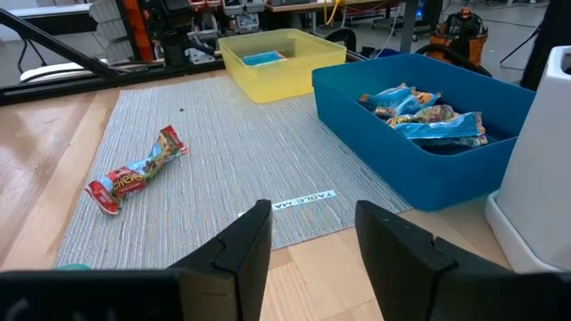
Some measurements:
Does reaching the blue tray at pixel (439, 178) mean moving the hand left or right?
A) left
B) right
B
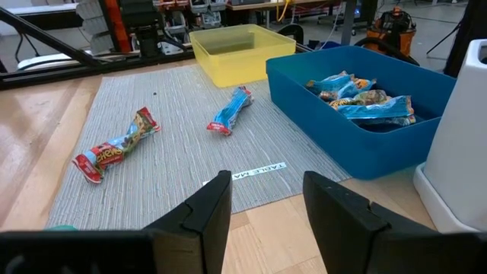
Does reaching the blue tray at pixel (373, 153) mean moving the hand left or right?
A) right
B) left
A
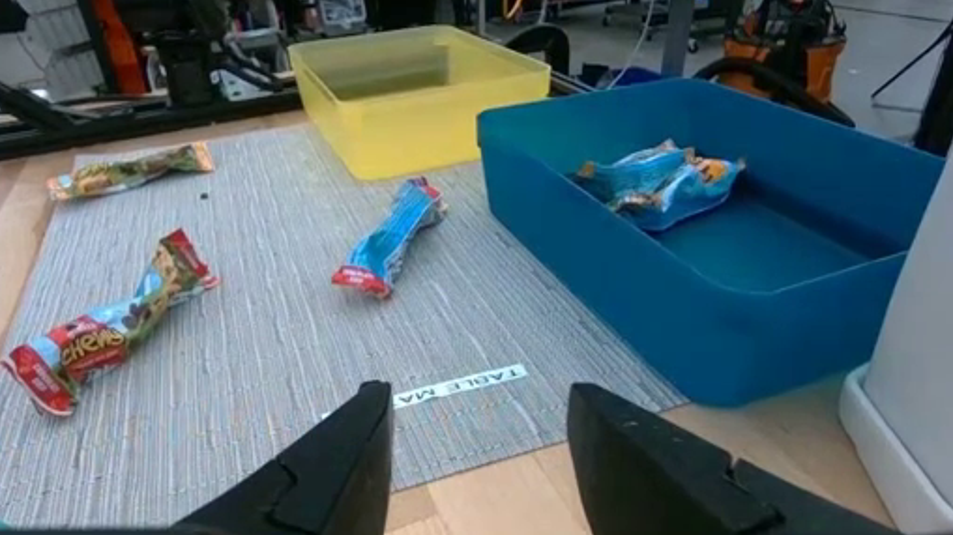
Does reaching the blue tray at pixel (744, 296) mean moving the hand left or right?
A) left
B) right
B
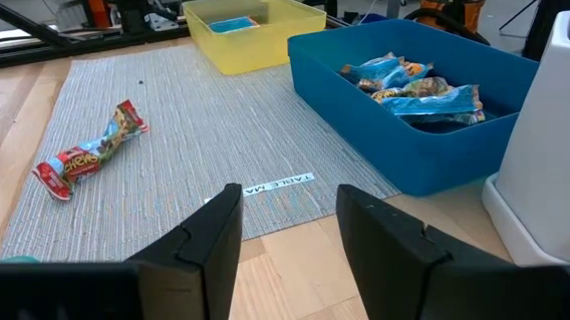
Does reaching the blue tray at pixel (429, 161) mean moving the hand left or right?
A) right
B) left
A
